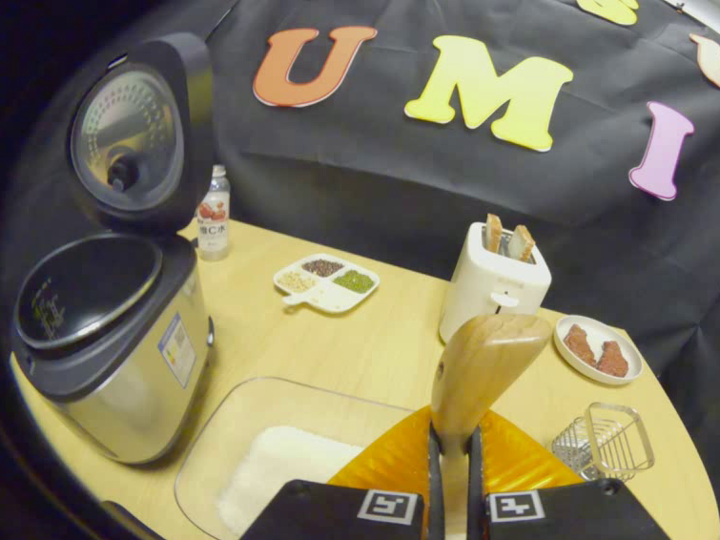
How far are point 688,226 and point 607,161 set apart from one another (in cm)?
35.9

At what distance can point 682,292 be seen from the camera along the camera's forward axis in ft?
1.80

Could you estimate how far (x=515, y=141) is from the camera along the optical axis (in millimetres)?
603

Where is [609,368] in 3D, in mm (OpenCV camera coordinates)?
(423, 198, 378)

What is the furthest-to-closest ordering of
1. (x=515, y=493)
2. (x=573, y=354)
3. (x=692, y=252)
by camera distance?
(x=692, y=252), (x=573, y=354), (x=515, y=493)

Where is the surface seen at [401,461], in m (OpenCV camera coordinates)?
(0.009, 0.075, 0.088)

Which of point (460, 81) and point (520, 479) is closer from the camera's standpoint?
point (520, 479)

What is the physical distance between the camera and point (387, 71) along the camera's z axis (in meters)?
0.62

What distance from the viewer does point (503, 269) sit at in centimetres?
36.1

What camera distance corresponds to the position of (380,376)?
37.7cm

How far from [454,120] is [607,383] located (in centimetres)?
70.9

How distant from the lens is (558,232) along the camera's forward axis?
2.111ft

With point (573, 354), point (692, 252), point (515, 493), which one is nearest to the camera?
point (515, 493)

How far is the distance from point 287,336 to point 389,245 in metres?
0.43

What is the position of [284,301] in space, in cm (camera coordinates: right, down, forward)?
(-12.3, 5.5, 48.4)

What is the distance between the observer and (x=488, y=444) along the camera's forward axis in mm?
91

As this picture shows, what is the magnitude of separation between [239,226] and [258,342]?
0.46 m

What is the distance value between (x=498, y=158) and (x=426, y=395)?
1.982 feet

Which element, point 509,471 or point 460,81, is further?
point 460,81

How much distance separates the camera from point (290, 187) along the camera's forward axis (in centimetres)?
78.7

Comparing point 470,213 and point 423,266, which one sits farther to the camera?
point 423,266

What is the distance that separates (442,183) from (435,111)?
209mm

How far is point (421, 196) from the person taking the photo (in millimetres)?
711
